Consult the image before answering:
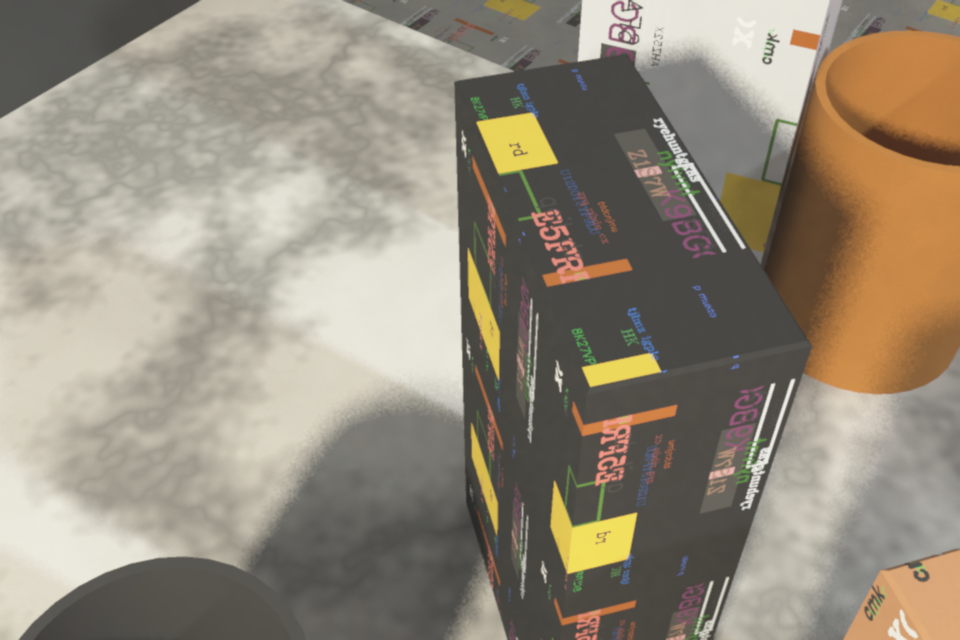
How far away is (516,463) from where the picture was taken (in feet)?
0.806

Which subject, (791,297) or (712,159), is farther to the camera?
(791,297)

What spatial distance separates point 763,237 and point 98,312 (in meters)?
0.250

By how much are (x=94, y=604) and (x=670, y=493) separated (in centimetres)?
13.4

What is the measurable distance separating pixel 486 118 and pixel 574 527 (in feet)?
0.278

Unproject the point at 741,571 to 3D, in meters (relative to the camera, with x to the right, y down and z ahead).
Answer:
(0.082, 0.079, 0.334)

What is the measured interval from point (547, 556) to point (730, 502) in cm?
4.3

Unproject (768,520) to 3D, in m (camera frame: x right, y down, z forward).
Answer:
(0.094, 0.065, 0.347)

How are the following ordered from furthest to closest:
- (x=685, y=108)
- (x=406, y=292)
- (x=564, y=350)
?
(x=406, y=292)
(x=685, y=108)
(x=564, y=350)

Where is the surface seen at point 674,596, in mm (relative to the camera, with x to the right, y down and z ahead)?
(43, 61, 234)

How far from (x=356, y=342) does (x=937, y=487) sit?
210 mm

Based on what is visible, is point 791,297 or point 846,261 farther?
point 791,297

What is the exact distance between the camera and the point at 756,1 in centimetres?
30.7

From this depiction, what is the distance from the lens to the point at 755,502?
21.2 centimetres

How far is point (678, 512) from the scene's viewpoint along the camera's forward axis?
20.7cm

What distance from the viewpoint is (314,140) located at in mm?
483

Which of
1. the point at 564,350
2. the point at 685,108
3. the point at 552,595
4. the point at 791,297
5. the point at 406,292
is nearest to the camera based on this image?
the point at 564,350

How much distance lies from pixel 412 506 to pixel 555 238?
17.7 cm

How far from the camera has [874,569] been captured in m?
0.334

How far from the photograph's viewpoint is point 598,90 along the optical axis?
0.742 ft

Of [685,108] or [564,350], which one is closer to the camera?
[564,350]

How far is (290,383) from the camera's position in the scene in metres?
0.387

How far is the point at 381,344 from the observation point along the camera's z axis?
0.399m
